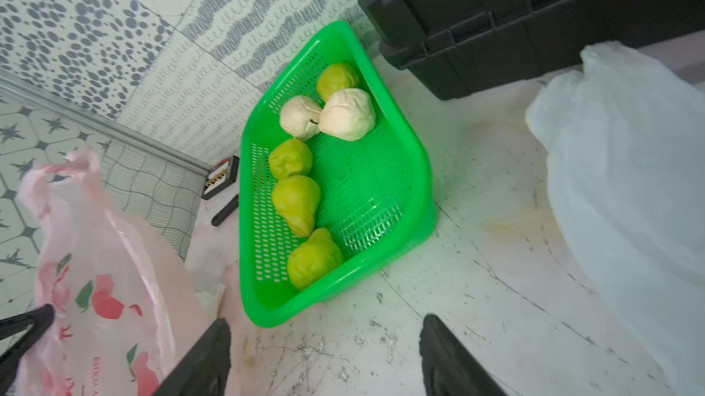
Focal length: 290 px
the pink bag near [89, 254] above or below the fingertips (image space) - above
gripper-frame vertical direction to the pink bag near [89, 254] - down
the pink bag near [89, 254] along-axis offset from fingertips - 162 mm
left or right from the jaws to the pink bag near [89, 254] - left
